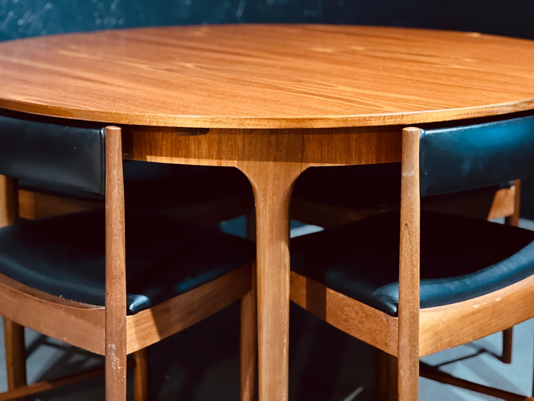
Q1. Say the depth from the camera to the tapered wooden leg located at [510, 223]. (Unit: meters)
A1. roughly 2.19 m

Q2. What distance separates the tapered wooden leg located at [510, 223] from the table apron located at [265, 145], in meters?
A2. roughly 0.83 m

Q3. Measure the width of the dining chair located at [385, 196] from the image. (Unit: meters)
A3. roughly 0.46 m

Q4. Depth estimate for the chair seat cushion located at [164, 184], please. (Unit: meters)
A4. roughly 2.07 m

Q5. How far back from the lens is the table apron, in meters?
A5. roughly 1.57 m

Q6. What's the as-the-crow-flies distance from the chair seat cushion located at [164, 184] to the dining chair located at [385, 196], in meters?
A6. roughly 0.46 m

